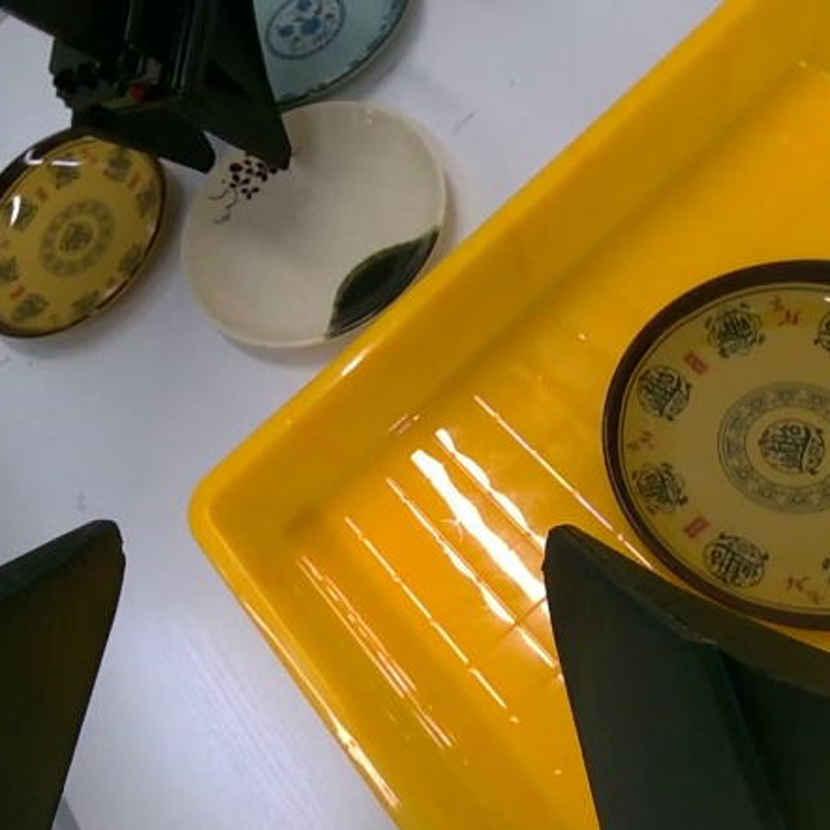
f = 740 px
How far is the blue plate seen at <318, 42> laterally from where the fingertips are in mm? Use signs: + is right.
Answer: -22
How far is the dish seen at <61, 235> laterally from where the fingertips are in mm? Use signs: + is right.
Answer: -186
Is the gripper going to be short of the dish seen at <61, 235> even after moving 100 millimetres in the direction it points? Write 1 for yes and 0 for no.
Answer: 1
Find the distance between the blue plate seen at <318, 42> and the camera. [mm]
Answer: 448
